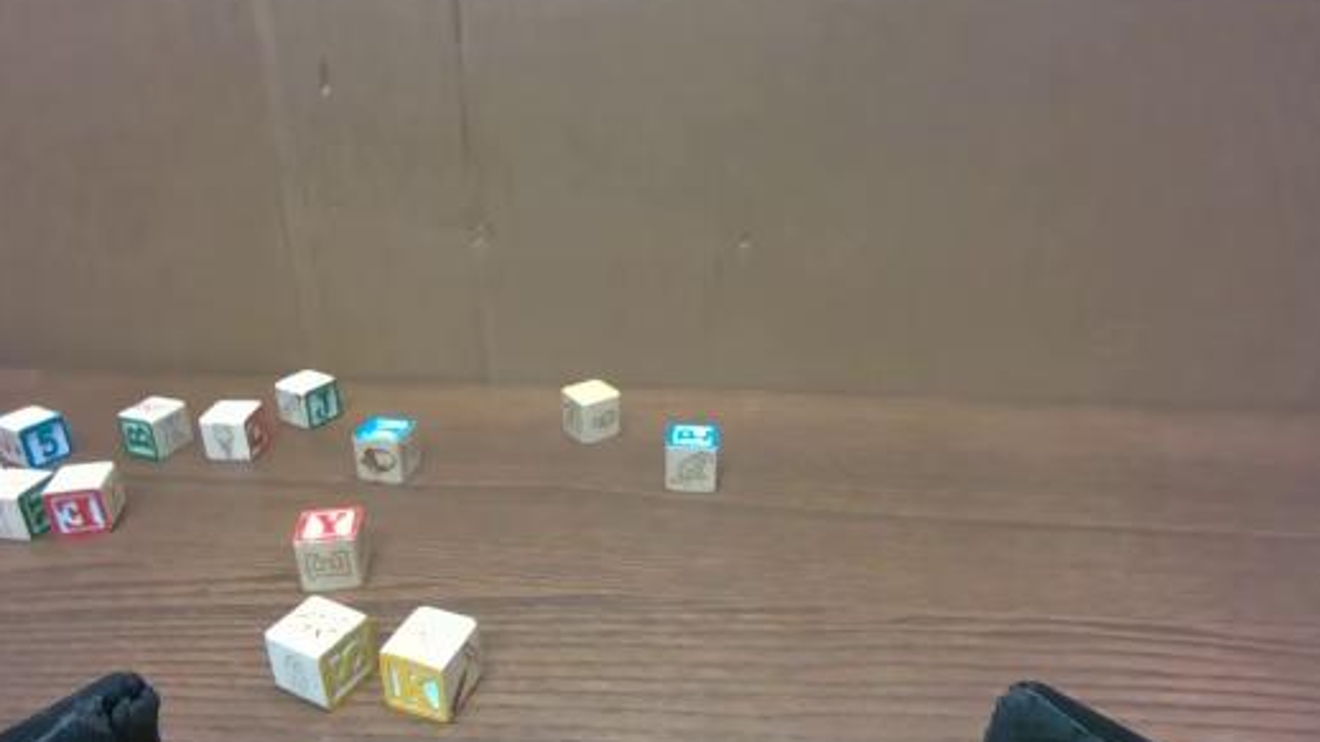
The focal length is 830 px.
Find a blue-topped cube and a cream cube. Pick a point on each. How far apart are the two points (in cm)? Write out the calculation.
Blue-topped cube: pixel (383, 442), depth ≈ 49.9 cm
Cream cube: pixel (322, 638), depth ≈ 33.5 cm
Difference across the image ≈ 7.7 cm
Depth difference = 49.9 - 33.5 = 16.4 cm
Total distance = √(difference across the image² + depth difference²) = √(7.7² + 16.4²) = 18.1 cm
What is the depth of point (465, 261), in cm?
61.6
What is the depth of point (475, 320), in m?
0.636
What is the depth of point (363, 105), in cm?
57.4
